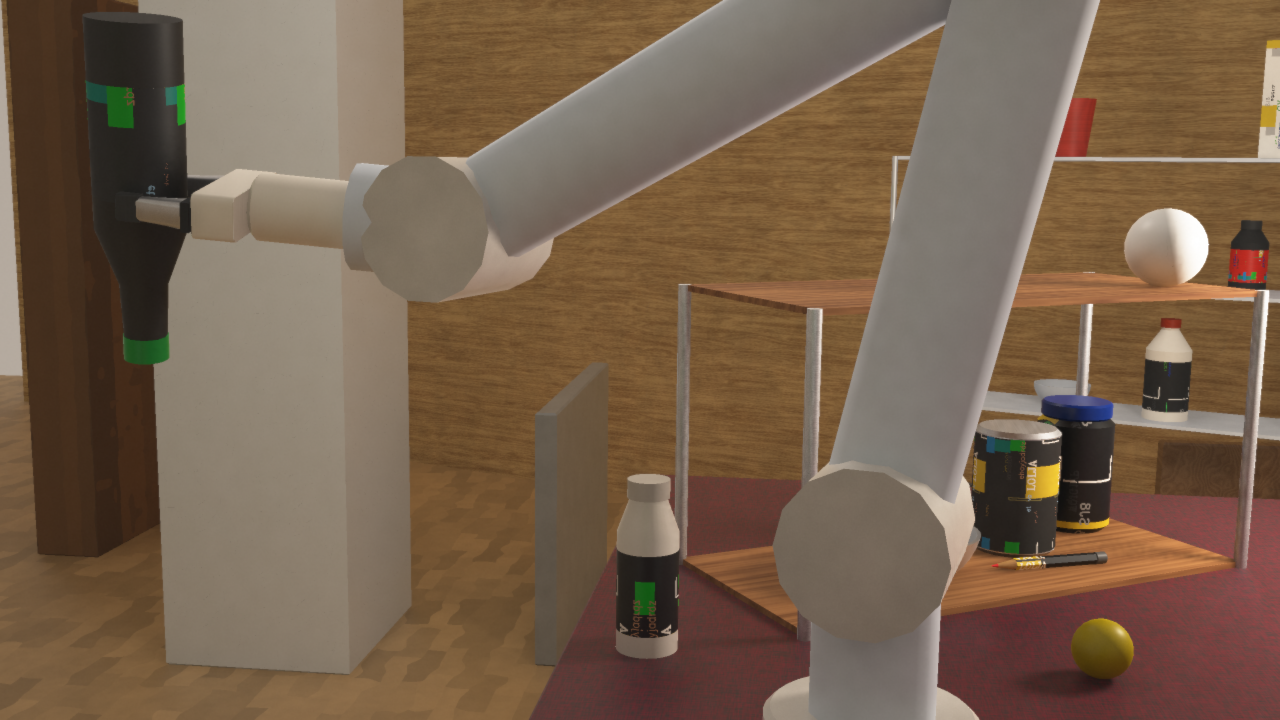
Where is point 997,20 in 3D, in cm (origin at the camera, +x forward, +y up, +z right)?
(63.7, 16.5, 17.3)

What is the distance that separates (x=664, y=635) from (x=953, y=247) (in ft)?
1.251

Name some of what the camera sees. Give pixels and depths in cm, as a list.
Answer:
- jar (1082, 460): 120.4 cm
- pencil (1054, 561): 110.9 cm

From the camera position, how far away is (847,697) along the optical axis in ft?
2.326

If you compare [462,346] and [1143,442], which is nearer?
[1143,442]

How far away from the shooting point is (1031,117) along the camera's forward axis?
643 mm

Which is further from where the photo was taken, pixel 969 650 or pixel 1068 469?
pixel 1068 469

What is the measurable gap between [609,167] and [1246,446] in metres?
0.665

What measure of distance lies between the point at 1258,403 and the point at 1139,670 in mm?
332

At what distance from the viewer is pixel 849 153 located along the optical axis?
3551 mm

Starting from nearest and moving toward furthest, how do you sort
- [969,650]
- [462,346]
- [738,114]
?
[738,114], [969,650], [462,346]

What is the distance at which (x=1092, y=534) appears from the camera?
121.7cm

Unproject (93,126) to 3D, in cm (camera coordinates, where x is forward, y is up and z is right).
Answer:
(84.0, 14.9, -35.0)

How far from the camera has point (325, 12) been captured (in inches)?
94.54

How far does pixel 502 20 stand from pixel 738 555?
3208mm

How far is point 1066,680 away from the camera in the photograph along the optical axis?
0.880 metres

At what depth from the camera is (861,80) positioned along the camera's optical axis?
138.17 inches

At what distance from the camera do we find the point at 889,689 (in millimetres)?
704
